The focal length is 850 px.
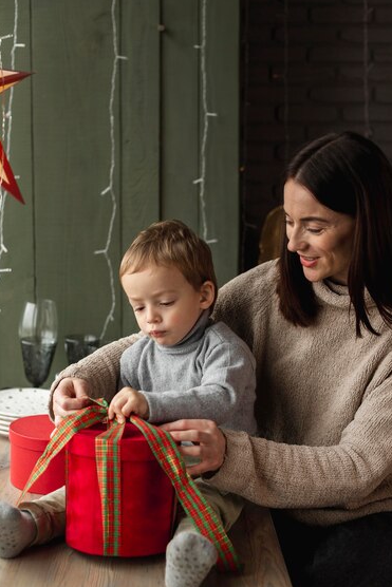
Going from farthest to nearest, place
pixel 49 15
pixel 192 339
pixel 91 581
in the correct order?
1. pixel 49 15
2. pixel 192 339
3. pixel 91 581

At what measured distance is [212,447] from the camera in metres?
1.40

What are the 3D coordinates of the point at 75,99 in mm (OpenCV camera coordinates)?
(-381, -613, 2684)

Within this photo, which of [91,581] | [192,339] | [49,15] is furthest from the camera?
[49,15]

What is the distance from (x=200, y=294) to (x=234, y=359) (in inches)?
5.8

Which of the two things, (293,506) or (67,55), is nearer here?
(293,506)

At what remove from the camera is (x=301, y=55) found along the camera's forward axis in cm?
354

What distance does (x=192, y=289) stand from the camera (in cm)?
163

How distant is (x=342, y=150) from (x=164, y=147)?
115 cm

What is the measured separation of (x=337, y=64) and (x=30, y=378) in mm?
1961

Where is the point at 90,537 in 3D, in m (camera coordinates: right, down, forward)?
(-0.17, 0.39, 1.37)

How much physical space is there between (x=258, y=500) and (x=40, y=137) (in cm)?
162

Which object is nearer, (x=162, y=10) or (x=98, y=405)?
(x=98, y=405)

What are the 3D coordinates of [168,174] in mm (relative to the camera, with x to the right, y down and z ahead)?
(-88, -381, 2718)

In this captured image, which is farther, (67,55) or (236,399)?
(67,55)

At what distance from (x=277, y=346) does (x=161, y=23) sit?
1284 millimetres

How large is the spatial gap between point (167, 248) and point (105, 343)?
1.24m

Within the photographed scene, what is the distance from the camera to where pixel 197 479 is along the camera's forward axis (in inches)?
60.7

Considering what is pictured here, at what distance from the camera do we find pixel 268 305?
1885mm

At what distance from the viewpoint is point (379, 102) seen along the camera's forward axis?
3.64 metres

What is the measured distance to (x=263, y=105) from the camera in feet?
11.7

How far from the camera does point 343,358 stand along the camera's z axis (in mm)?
1736

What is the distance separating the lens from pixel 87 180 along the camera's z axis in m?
2.72
